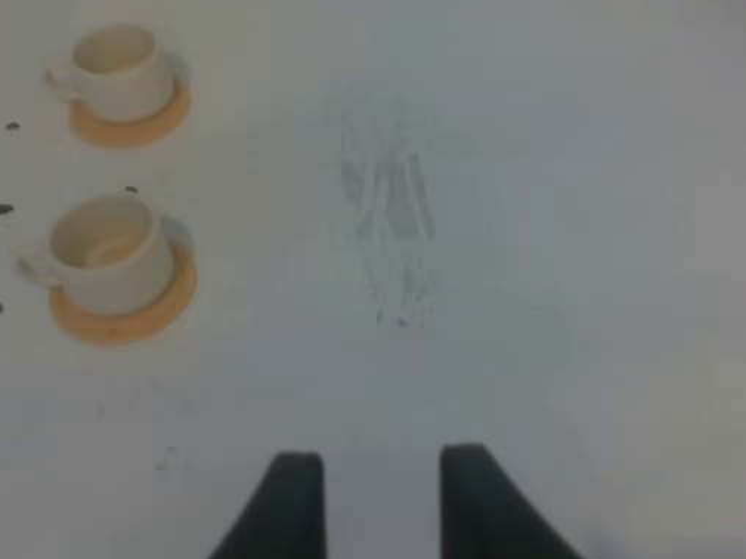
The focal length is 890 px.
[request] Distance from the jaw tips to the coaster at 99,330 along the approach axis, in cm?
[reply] Looks like 28.0 centimeters.
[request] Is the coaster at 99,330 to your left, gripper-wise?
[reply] Yes.
